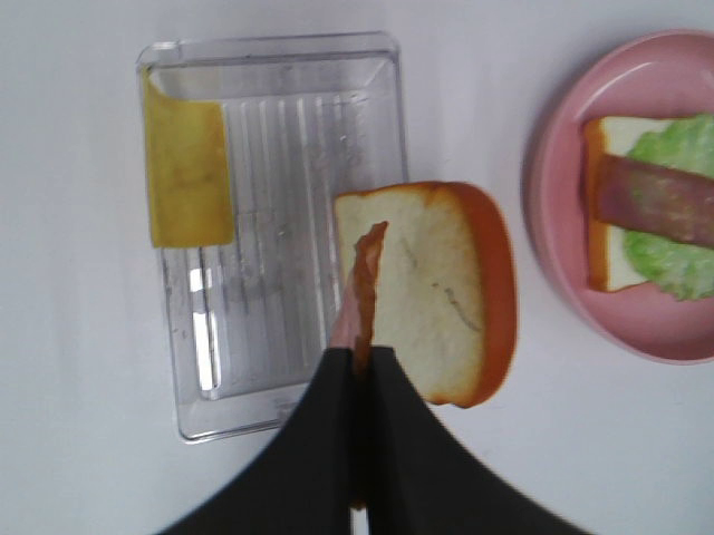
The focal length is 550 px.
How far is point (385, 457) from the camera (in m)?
0.079
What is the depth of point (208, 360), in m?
0.324
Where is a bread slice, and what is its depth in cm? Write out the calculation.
Location: (444, 314)
Endpoints: (417, 182), (443, 403)
Size in pixels = √((443 - 417)² + (403 - 182)²) = 223 px
Physical size ≈ 9.9 cm
Depth = focal length · physical size / size in pixels = 550 · 9.9 / 223 = 24.4 cm
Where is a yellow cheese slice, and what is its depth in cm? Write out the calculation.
Location: (186, 161)
Endpoints: (183, 99), (193, 247)
Size in pixels = √((193 - 183)² + (247 - 99)²) = 148 px
Physical size ≈ 8.3 cm
Depth = focal length · physical size / size in pixels = 550 · 8.3 / 148 = 30.8 cm
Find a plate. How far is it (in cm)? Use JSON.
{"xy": [658, 75], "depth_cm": 36.9}
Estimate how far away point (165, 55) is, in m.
0.292
